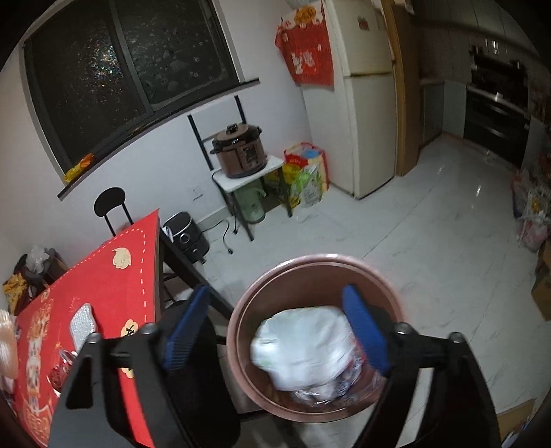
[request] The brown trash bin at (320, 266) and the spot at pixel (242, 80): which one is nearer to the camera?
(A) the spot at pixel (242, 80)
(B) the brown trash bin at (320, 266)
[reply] B
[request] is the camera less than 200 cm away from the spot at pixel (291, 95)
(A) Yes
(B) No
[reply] A
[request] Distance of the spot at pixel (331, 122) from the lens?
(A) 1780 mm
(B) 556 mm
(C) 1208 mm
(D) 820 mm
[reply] C
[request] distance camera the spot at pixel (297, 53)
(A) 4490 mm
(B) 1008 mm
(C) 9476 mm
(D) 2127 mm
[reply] B
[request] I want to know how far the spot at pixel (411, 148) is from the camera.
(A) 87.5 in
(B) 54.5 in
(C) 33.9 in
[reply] B
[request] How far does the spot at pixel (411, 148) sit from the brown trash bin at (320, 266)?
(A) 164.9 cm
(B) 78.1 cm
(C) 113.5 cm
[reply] A
